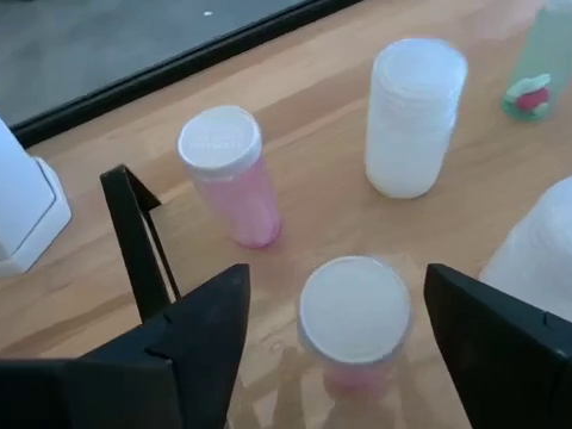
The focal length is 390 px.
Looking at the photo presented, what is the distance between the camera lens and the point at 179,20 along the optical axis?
1.939 metres

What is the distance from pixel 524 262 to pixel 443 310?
34 millimetres

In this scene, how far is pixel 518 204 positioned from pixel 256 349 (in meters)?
0.127

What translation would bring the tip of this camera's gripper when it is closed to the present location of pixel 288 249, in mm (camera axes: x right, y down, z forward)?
(-13, -5, 59)

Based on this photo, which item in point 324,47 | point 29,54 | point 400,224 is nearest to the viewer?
point 400,224

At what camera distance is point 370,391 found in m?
0.135

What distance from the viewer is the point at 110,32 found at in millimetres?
1963

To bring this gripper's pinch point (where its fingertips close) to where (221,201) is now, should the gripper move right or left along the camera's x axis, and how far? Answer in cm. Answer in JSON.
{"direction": "left", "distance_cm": 3.7}

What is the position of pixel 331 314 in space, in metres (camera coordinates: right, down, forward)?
(0.011, 0.023, 0.088)

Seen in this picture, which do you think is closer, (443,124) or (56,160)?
(443,124)

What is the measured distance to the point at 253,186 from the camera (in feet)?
0.439

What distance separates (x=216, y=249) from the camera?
0.171m

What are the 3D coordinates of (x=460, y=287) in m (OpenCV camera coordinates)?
(0.039, 0.016, 0.084)

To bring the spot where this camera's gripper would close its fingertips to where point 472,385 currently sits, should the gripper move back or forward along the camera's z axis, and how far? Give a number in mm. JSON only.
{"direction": "back", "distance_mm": 31}

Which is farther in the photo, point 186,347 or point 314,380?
point 314,380

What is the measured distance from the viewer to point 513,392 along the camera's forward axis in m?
0.065

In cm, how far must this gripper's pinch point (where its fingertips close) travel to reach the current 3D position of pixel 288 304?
5.0

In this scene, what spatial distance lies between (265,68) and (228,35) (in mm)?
64

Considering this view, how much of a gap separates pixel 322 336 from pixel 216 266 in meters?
0.090

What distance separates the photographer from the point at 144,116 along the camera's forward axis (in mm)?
435

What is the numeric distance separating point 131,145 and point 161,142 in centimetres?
3.3

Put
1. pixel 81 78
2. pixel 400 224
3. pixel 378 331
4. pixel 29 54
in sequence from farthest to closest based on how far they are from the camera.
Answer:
pixel 29 54, pixel 81 78, pixel 400 224, pixel 378 331

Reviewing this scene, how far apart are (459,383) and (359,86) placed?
376 mm

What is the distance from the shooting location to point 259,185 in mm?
137

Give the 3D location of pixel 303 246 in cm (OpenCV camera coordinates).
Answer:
(0.8, 1.4, 16.7)

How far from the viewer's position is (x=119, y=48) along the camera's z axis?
1884 mm

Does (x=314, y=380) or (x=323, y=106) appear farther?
(x=323, y=106)
